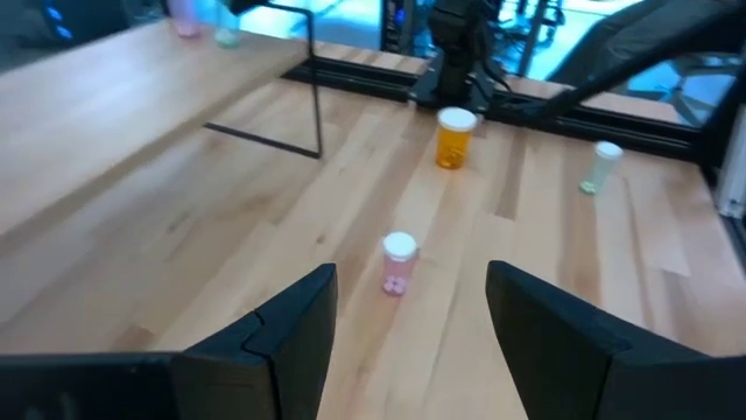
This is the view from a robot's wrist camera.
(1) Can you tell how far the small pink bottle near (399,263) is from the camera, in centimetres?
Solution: 31.9 cm
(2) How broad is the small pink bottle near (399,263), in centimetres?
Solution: 2.6 cm
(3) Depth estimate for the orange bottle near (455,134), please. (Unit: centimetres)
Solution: 46.1 cm
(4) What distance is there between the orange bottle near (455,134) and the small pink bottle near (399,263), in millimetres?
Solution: 212 mm
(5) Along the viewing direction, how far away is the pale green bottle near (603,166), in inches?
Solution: 17.5 in
